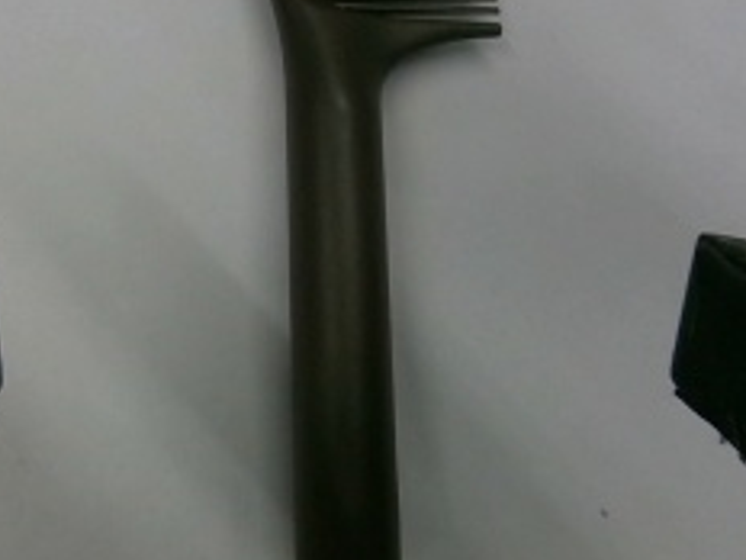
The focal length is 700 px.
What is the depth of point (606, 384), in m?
0.142
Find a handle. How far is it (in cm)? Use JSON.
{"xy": [339, 294], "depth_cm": 12.8}
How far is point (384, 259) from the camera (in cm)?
13.2
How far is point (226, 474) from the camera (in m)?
0.138
